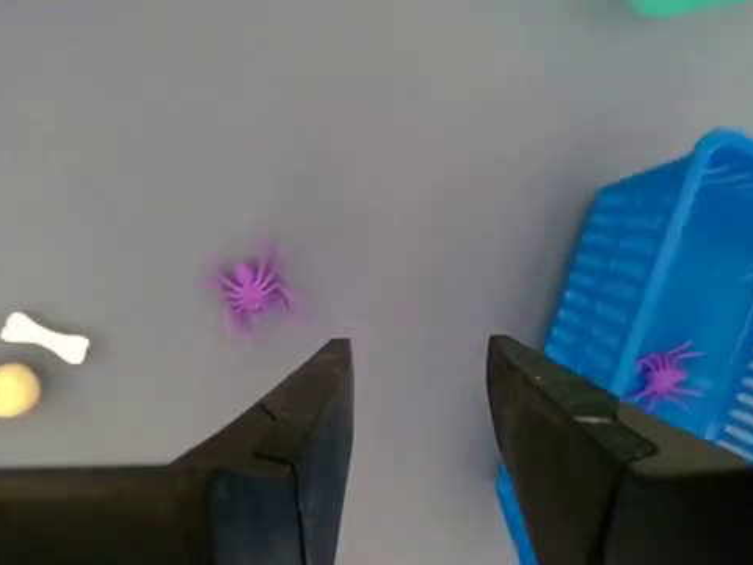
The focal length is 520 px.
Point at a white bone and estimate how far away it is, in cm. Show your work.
Position in the image: (44, 336)
Endpoints: (5, 324), (86, 352)
Span in pixels = √((86 - 5)² + (352 - 324)²) = 86 px
Physical span ≈ 2.5 cm
Distance = focal length × physical span / span in pixels = 520 × 2.5 / 86 = 15.1 cm
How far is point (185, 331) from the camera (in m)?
0.172
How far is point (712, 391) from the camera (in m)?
0.215
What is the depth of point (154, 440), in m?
0.177
